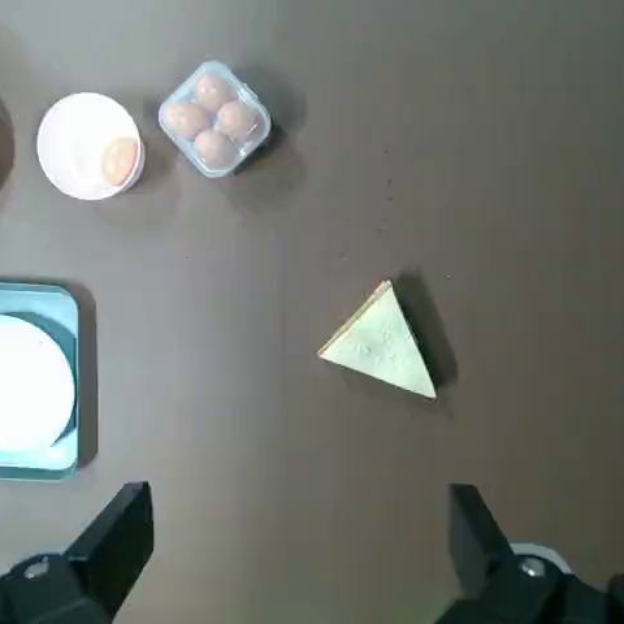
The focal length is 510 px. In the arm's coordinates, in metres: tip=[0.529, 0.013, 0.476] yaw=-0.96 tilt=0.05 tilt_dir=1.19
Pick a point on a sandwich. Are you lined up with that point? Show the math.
Sandwich: at (378, 346)
Where the gripper would land: (336, 334)
Gap right in the picture ≈ 0.048 m
Gap up in the picture ≈ -0.013 m
Picture right, in the arm's axes = (cos(yaw), sin(yaw)) = (cos(-0.96), sin(-0.96)) = (0.574, -0.819)
Picture up, in the arm's axes = (-sin(yaw), cos(yaw)) = (0.819, 0.574)
Move = gap right × picture right + gap up × picture up = 0.048 × (0.574, -0.819) + (-0.013) × (0.819, 0.574) = (0.017, -0.047) m
Target = tip + move = (0.529, 0.013) + (0.017, -0.047) = (0.546, -0.034) m
Distance to move = √(0.017² + (-0.047)²) = 0.050 m
Lined up (within 0.02 m)? 0.050 ≥ 0.02, so no
